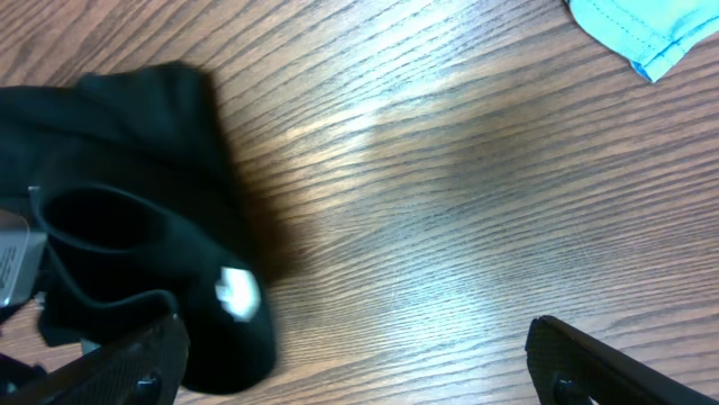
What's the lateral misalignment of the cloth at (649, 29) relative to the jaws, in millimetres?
Roughly 126 mm right.
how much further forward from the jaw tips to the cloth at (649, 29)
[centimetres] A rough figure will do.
About 10 cm, forward only.
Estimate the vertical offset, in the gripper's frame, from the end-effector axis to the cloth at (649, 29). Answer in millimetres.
It's 74 mm up.
